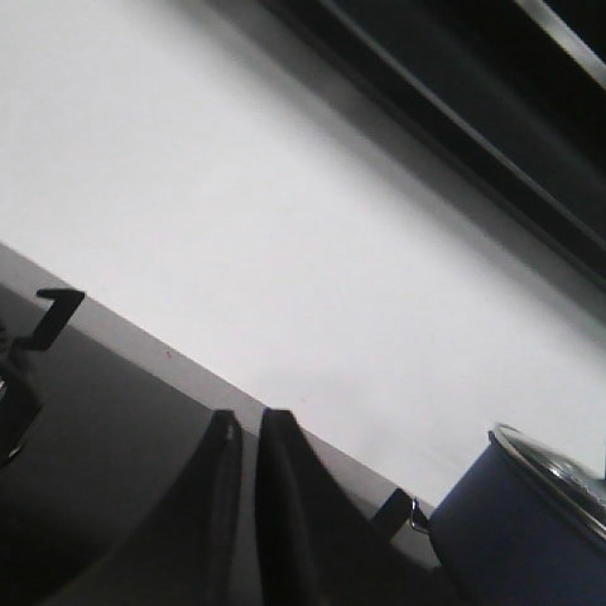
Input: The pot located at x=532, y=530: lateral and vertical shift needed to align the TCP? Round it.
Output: Right: 16 centimetres, then down: 19 centimetres.
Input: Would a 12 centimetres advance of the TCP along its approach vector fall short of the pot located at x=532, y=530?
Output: Yes.
